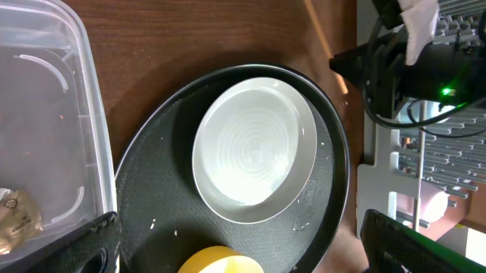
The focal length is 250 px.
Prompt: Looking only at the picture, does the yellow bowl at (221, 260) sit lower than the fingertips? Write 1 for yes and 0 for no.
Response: 1.

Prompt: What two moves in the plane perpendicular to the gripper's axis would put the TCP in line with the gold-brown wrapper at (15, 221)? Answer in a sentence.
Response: To center the gold-brown wrapper at (15, 221) on the tool axis, the gripper moves 18.3 cm to the left and 7.6 cm down.

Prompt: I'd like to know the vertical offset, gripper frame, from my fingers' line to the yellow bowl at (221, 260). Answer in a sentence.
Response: Move 17.1 cm down.

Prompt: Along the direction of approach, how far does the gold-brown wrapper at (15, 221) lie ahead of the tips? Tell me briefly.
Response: The gold-brown wrapper at (15, 221): 7.6 cm.

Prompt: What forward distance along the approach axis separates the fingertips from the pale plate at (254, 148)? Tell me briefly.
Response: Approximately 21.6 cm.

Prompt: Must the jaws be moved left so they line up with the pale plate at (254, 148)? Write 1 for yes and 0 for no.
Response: 0

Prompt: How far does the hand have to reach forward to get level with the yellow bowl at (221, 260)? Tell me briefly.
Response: Approximately 11.3 cm.

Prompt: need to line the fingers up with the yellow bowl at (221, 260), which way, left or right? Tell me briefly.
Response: Going by the photo, left.

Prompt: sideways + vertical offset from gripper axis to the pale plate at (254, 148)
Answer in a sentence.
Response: To center the pale plate at (254, 148) on the tool axis, the gripper moves 1.5 cm to the right and 8.5 cm down.

